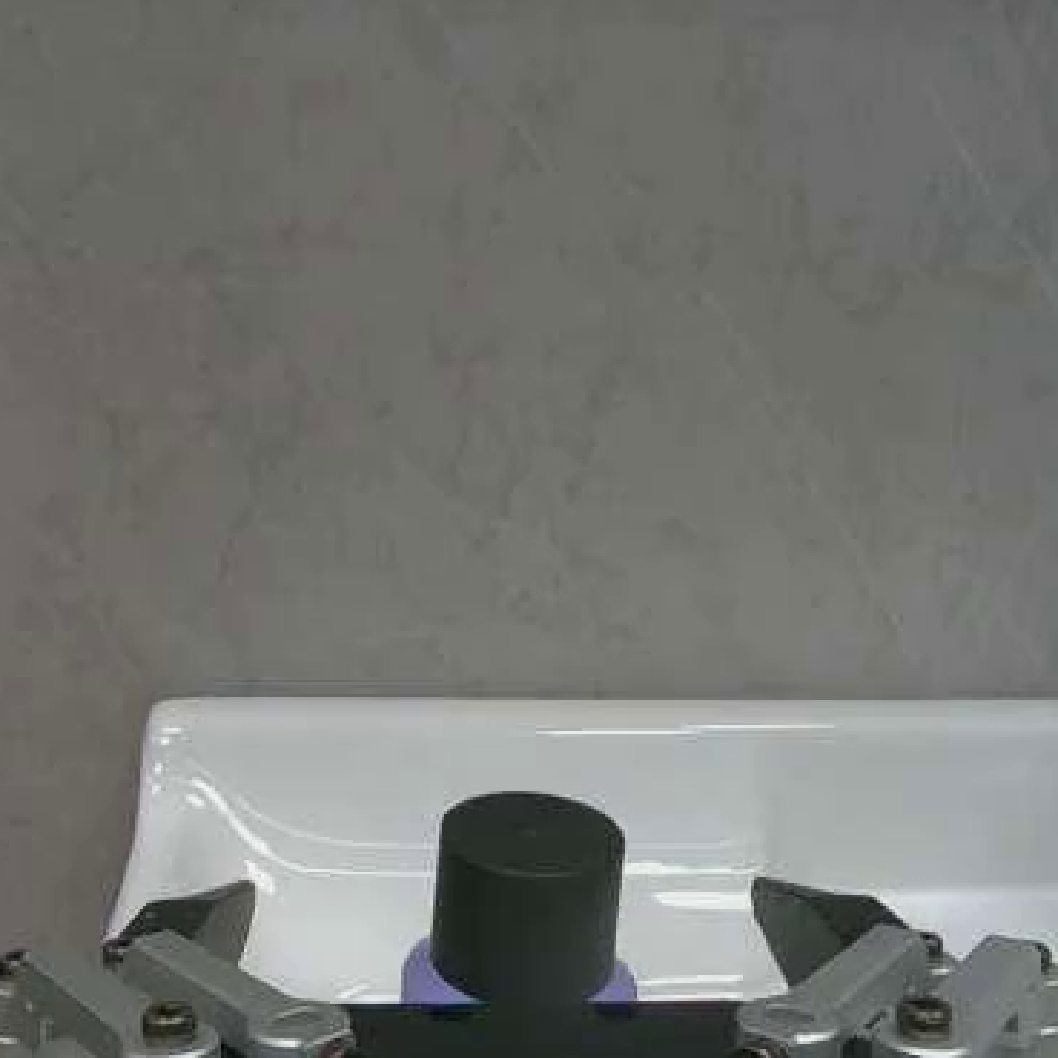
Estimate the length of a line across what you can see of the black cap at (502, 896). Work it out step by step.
Real size ≈ 3.3 cm
Edge pixels: (434, 891), (617, 905)
Size in the image = √((617 − 434)² + (905 − 891)²) = 184 px
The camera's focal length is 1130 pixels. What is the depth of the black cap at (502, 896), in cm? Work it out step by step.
Depth = focal length × real size / size in the image = 1130 × 3.3 / 184 = 20.3 cm
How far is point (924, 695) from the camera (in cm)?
42.8
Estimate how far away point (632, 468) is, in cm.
38.8
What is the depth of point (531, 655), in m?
0.408
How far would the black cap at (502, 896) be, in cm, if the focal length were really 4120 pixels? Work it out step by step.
Depth = focal length × real size / size in the image = 4120 × 3.3 / 184 = 73.9 cm
